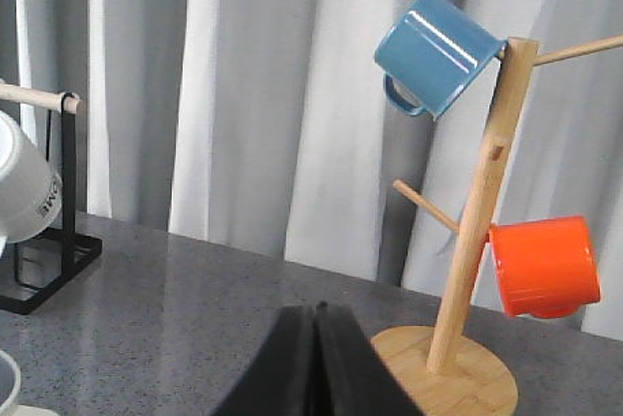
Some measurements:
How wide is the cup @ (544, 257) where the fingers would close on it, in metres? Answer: 0.069m
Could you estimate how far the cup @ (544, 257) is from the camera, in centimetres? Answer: 49.0cm
